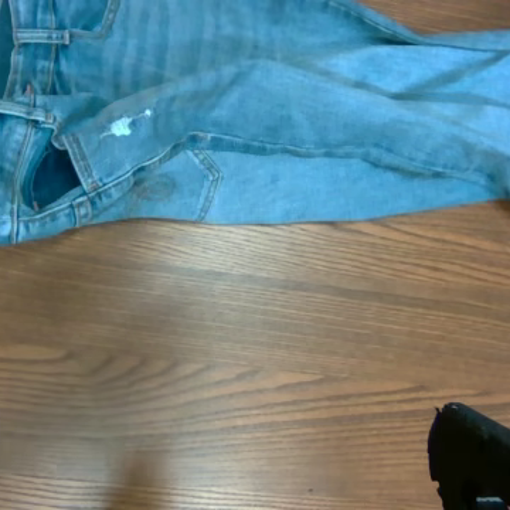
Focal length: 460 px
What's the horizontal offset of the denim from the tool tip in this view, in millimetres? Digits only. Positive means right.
5
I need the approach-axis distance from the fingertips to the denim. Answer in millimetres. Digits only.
340
